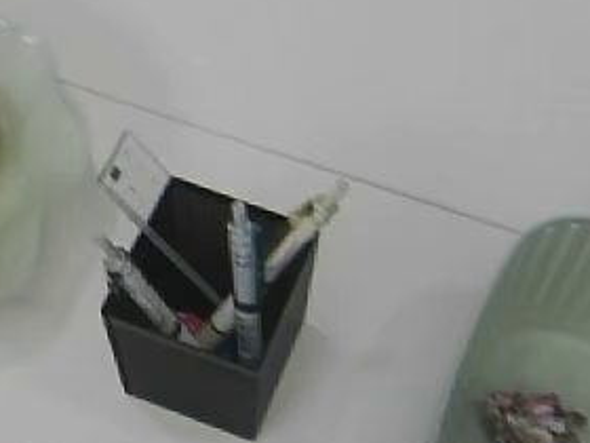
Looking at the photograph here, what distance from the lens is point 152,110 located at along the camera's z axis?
59.3 cm

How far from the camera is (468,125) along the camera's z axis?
1.954 feet

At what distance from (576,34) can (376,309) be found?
215 mm

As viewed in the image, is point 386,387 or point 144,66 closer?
point 386,387

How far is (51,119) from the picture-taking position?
544mm

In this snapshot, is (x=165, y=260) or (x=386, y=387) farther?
(x=386, y=387)

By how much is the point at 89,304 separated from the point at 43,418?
0.064 m

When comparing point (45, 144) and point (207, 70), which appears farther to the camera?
point (207, 70)

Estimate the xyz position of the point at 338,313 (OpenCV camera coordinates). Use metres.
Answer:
(0.022, 0.048, 0.539)

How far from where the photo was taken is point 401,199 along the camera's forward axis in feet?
1.876

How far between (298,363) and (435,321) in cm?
7.5

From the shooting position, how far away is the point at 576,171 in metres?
0.584

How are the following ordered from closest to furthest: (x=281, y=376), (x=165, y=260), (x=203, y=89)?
(x=165, y=260) < (x=281, y=376) < (x=203, y=89)

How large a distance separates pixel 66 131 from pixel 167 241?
4.26 inches

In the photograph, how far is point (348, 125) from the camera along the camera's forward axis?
59.3 centimetres

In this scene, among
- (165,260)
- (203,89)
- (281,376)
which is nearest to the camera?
(165,260)

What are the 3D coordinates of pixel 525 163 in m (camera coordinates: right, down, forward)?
(0.128, -0.032, 0.585)

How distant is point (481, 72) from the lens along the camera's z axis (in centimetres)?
61.2

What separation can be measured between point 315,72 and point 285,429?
21.4 cm

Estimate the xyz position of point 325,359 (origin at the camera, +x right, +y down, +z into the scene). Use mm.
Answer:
(16, 71, 527)

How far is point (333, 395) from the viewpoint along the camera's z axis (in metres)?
0.518

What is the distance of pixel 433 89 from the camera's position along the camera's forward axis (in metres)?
0.606

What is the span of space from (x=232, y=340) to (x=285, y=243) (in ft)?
0.216
